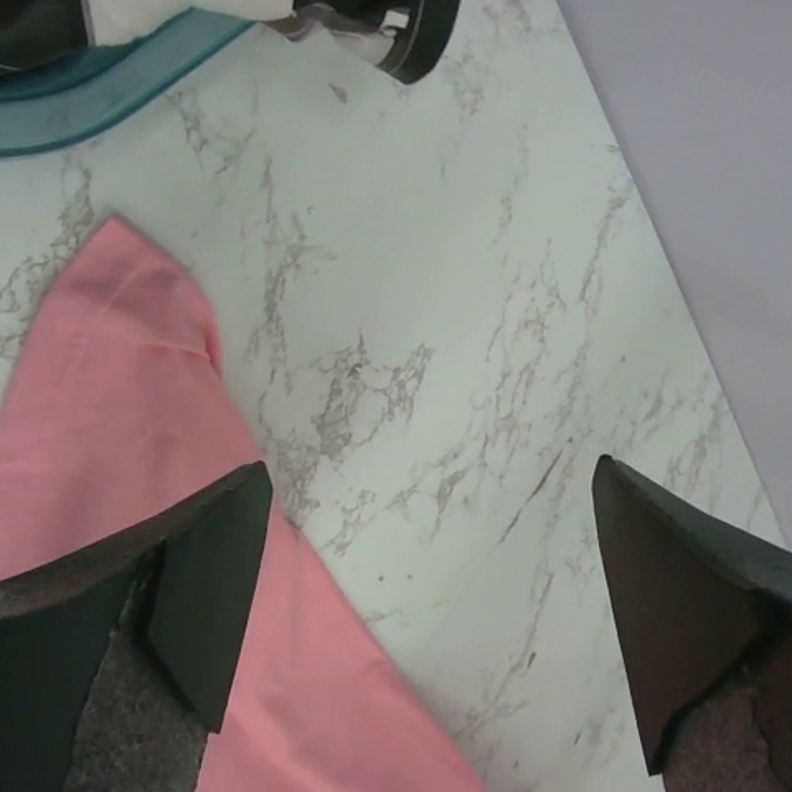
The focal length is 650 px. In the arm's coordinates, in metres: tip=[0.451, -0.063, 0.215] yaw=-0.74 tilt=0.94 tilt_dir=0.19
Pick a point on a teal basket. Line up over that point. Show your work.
Teal basket: pixel (38, 111)
Going straight down, the gripper lands at: (162, 381)
Offset right in the picture ≈ -0.054 m
Offset up in the picture ≈ 0.094 m
Picture right, in the arm's axes = (cos(yaw), sin(yaw)) = (cos(-0.74), sin(-0.74)) = (0.738, -0.674)
Picture up, in the arm's axes = (-sin(yaw), cos(yaw)) = (0.674, 0.738)
Move = offset right · picture right + offset up · picture up = -0.054 · (0.738, -0.674) + 0.094 · (0.674, 0.738) = (0.024, 0.106) m
Goal = tip + move = (0.451, -0.063) + (0.024, 0.106) = (0.475, 0.043) m
Distance to move = √(0.024² + 0.106²) = 0.109 m
Lined up before the move (within 0.02 m)? 0.109 ≥ 0.02, so no
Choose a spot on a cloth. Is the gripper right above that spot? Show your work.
Cloth: pixel (119, 421)
Going straight down, the gripper lands at: (162, 381)
Offset right in the picture ≈ -0.020 m
Offset up in the picture ≈ -0.017 m
Picture right, in the arm's axes = (cos(yaw), sin(yaw)) = (cos(-0.74), sin(-0.74)) = (0.738, -0.674)
Picture up, in the arm's axes = (-sin(yaw), cos(yaw)) = (0.674, 0.738)
Move = offset right · picture right + offset up · picture up = -0.020 · (0.738, -0.674) + (-0.017) · (0.674, 0.738) = (-0.026, 0.001) m
Goal = tip + move = (0.451, -0.063) + (-0.026, 0.001) = (0.425, -0.062) m
Distance to move = √((-0.026)² + 0.001²) = 0.026 m
Lined up (within 0.02 m)? 0.026 ≥ 0.02, so no
